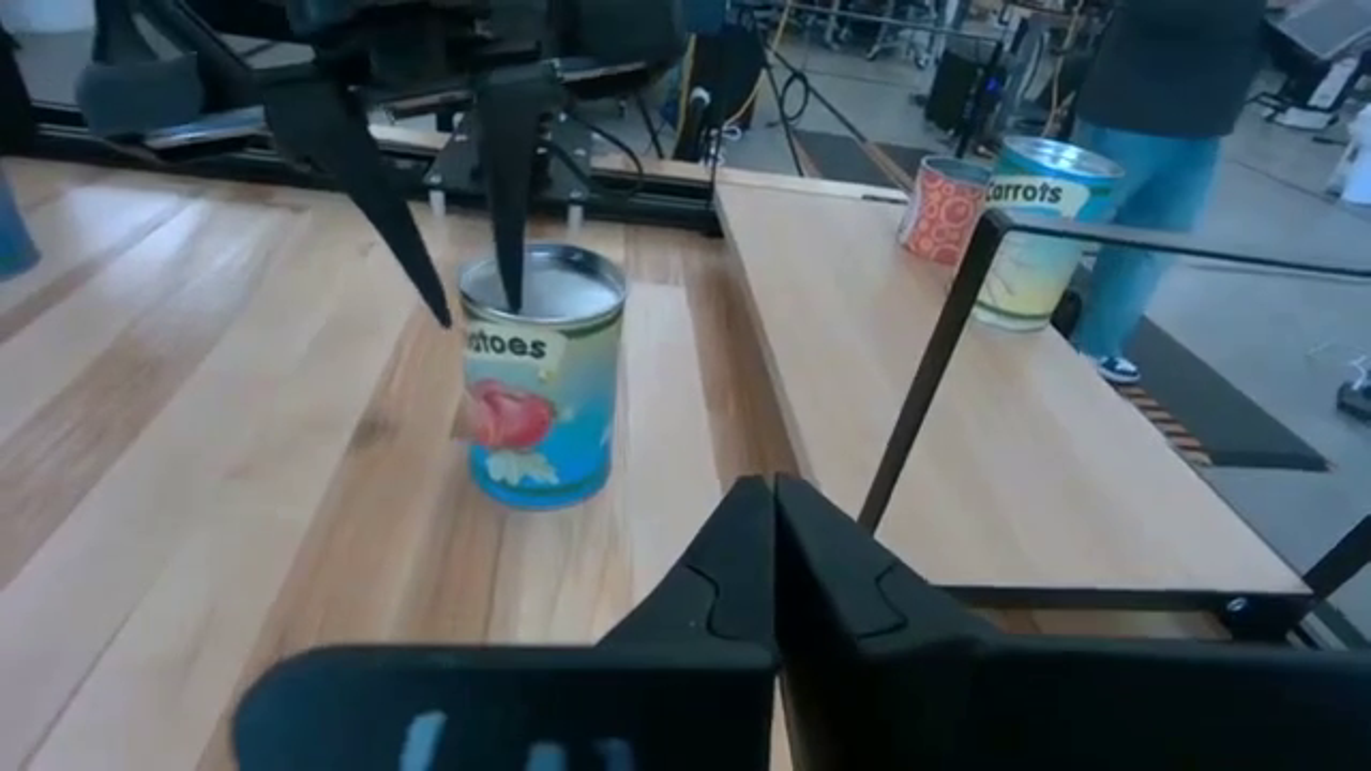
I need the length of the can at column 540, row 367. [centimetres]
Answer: 11.4 centimeters
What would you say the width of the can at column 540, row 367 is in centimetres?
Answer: 6.0 centimeters
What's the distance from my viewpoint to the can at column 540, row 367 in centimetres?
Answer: 26.3 centimeters
